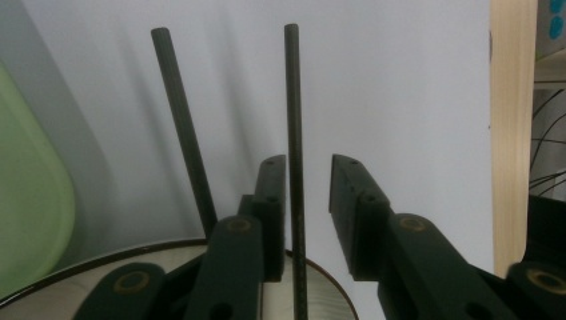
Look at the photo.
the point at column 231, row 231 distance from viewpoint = 6.6 centimeters
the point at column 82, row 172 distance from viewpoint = 10.1 centimeters
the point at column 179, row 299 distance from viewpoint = 5.8 centimeters
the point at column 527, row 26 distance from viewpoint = 22.7 centimeters
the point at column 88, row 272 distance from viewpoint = 6.8 centimeters
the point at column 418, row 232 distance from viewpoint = 6.9 centimeters
